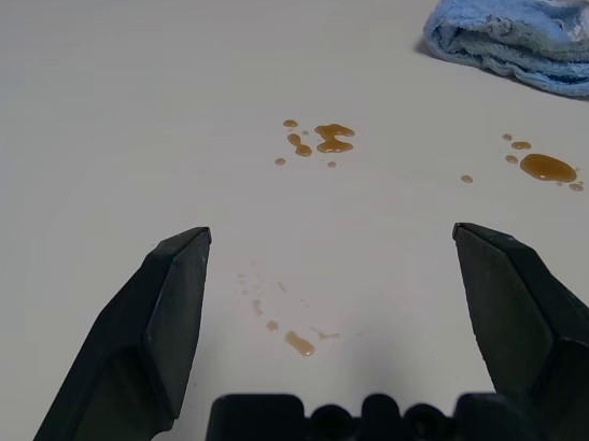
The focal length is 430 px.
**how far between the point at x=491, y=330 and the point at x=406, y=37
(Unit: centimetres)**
40.1 cm

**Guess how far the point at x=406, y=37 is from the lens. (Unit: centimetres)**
43.0 cm

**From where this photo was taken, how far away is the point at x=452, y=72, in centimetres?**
37.6 cm

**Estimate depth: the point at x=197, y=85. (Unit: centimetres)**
35.7 cm

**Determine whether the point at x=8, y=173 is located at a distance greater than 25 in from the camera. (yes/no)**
no

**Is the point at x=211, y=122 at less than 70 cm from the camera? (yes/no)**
yes

